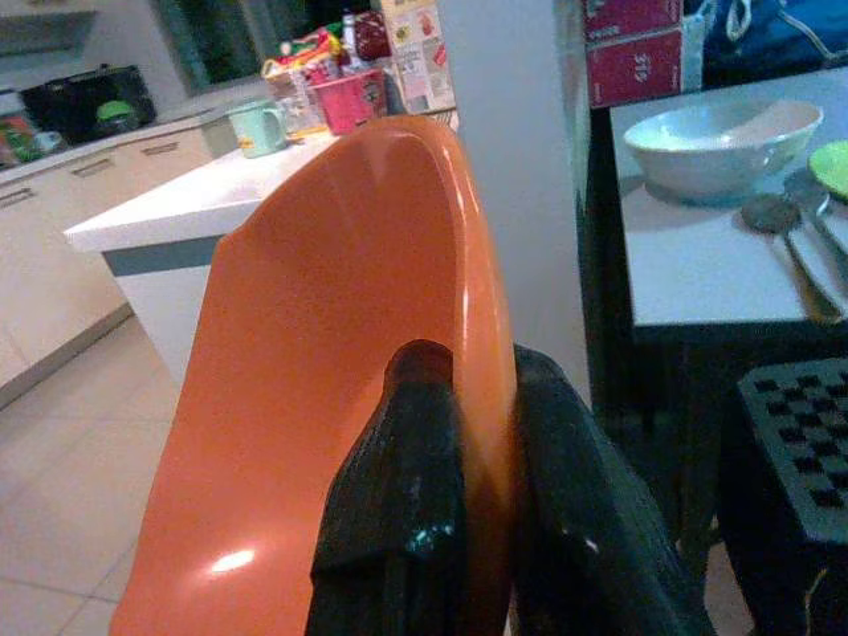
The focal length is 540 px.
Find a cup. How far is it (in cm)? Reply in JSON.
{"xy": [257, 119], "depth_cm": 84.7}
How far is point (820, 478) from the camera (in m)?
0.717
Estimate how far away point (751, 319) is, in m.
0.335
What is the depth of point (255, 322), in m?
0.214
